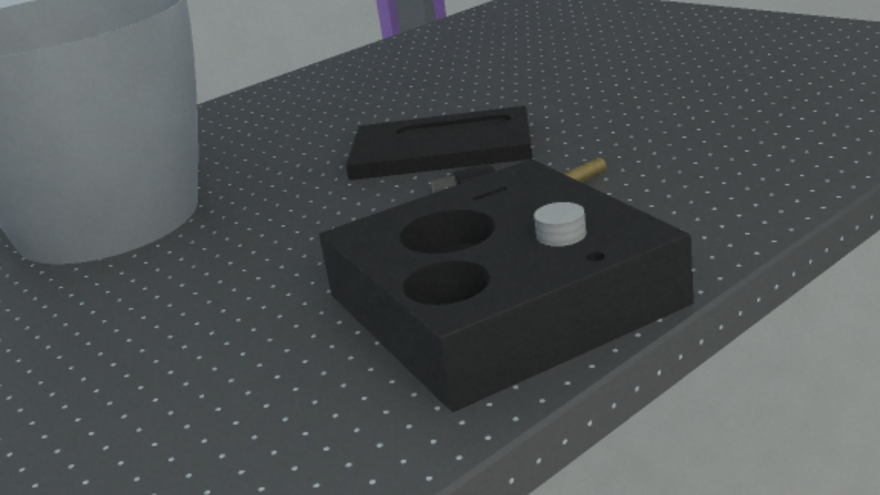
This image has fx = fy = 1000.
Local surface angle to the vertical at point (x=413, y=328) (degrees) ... 0
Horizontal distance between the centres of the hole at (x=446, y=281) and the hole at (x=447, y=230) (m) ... 0.052
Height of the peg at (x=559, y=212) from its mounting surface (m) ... 0.011
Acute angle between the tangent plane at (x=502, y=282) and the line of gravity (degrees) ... 90
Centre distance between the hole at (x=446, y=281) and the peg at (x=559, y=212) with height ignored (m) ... 0.064
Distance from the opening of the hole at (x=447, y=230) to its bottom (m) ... 0.020
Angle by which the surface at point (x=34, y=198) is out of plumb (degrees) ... 12
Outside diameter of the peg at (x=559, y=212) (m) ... 0.023
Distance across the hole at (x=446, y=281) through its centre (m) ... 0.039
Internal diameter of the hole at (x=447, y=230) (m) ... 0.048
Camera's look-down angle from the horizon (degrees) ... 27
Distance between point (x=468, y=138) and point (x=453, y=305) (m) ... 0.267
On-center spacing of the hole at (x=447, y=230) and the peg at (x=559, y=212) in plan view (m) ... 0.058
